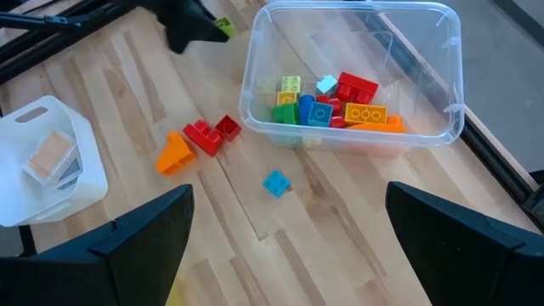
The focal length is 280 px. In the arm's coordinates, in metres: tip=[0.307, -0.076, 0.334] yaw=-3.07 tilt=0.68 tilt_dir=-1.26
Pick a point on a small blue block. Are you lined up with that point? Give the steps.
Small blue block: pixel (276, 184)
Going straight down, the gripper lands at: (319, 229)
Offset right in the picture ≈ -0.062 m
Offset up in the picture ≈ 0.069 m
Picture right, in the arm's axes = (cos(yaw), sin(yaw)) = (cos(-3.07), sin(-3.07)) = (-0.997, -0.072)
Picture up, in the arm's axes = (-sin(yaw), cos(yaw)) = (0.072, -0.997)
Move = offset right · picture right + offset up · picture up = -0.062 · (-0.997, -0.072) + 0.069 · (0.072, -0.997) = (0.067, -0.064) m
Goal = tip + move = (0.307, -0.076) + (0.067, -0.064) = (0.374, -0.140) m
Distance to move = √(0.067² + (-0.064)²) = 0.093 m
Lined up (within 0.02 m)? 0.093 ≥ 0.02, so no
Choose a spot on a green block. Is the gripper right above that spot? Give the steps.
Green block: pixel (223, 24)
Going straight down, the gripper lands at: (319, 229)
Offset right in the picture ≈ -0.134 m
Offset up in the picture ≈ 0.319 m
Picture right, in the arm's axes = (cos(yaw), sin(yaw)) = (cos(-3.07), sin(-3.07)) = (-0.997, -0.072)
Picture up, in the arm's axes = (-sin(yaw), cos(yaw)) = (0.072, -0.997)
Move = offset right · picture right + offset up · picture up = -0.134 · (-0.997, -0.072) + 0.319 · (0.072, -0.997) = (0.157, -0.308) m
Goal = tip + move = (0.307, -0.076) + (0.157, -0.308) = (0.464, -0.384) m
Distance to move = √(0.157² + (-0.308)²) = 0.346 m
Lined up (within 0.02 m)? 0.346 ≥ 0.02, so no
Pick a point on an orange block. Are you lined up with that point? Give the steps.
Orange block: pixel (176, 156)
Going straight down, the gripper lands at: (319, 229)
Offset right in the picture ≈ -0.229 m
Offset up in the picture ≈ 0.117 m
Picture right, in the arm's axes = (cos(yaw), sin(yaw)) = (cos(-3.07), sin(-3.07)) = (-0.997, -0.072)
Picture up, in the arm's axes = (-sin(yaw), cos(yaw)) = (0.072, -0.997)
Move = offset right · picture right + offset up · picture up = -0.229 · (-0.997, -0.072) + 0.117 · (0.072, -0.997) = (0.237, -0.100) m
Goal = tip + move = (0.307, -0.076) + (0.237, -0.100) = (0.544, -0.176) m
Distance to move = √(0.237² + (-0.100)²) = 0.257 m
Lined up (within 0.02 m)? 0.257 ≥ 0.02, so no
